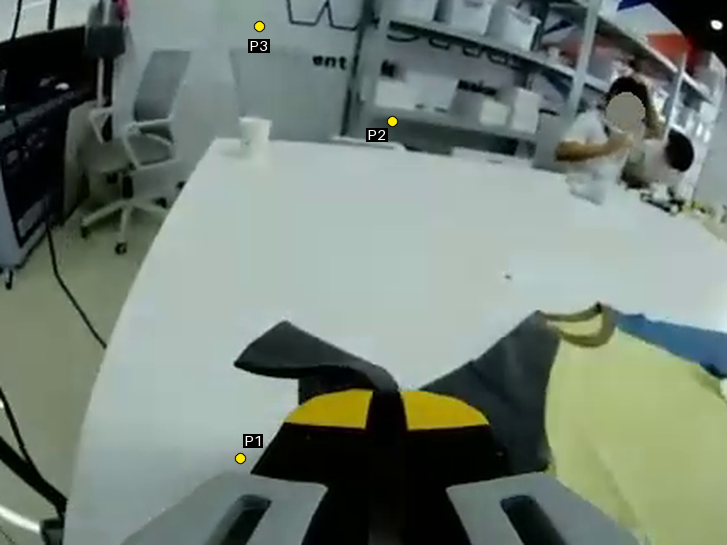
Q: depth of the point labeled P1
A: 0.23 m
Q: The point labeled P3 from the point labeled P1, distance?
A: 2.49 m
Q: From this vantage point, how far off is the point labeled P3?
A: 1.91 m
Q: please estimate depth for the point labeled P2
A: 2.40 m
